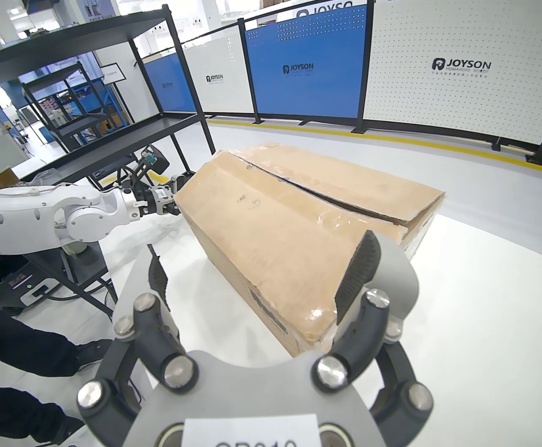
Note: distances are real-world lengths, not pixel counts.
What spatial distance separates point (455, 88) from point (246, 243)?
231.1 cm

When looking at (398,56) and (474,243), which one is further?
(398,56)

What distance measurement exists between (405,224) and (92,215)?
0.49m

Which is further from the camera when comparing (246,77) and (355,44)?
(246,77)

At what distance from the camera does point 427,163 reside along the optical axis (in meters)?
1.54

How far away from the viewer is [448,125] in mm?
1638

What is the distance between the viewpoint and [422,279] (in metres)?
0.32

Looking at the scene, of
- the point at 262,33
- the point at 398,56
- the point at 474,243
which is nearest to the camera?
the point at 474,243

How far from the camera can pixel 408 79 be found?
161.2cm

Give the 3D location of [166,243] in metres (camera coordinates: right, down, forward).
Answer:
(-0.231, 0.036, 0.501)

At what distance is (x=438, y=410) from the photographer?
0.22 meters

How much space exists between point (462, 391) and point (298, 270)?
262 mm

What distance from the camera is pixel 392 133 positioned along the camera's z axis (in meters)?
1.97

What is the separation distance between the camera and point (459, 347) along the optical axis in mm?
253

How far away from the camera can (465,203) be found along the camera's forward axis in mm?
1193

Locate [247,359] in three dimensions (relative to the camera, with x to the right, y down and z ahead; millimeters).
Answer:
(-19, 185, 296)

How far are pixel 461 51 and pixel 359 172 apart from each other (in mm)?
2097

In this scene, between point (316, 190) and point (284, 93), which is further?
point (284, 93)

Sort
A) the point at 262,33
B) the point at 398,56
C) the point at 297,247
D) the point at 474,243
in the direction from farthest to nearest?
the point at 262,33, the point at 398,56, the point at 474,243, the point at 297,247

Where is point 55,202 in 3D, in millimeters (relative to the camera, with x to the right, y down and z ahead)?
(-351, -49, 338)

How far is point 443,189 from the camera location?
4.305 feet

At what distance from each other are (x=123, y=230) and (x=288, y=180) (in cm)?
51.8

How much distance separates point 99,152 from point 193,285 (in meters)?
0.63
